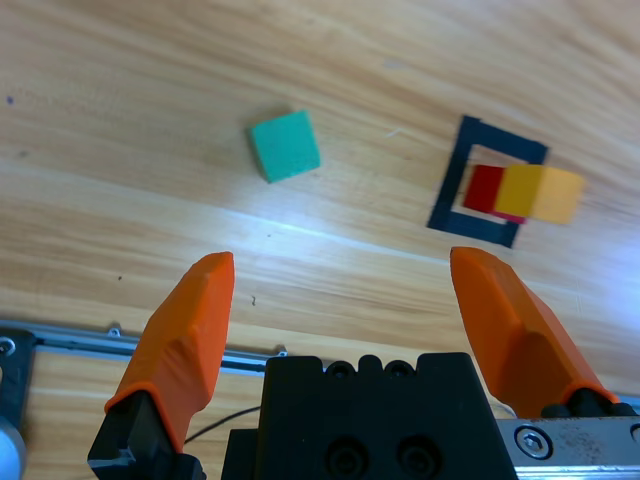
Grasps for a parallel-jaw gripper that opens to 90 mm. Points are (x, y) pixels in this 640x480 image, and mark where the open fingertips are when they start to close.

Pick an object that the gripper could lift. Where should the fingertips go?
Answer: [[240, 160], [318, 133]]

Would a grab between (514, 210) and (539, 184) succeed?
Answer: No

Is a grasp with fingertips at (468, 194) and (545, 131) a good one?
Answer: No

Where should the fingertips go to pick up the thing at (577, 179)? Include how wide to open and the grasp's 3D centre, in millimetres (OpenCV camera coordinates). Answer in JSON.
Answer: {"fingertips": [[516, 148], [530, 234]], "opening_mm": 75, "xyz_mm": [165, -41, 316]}

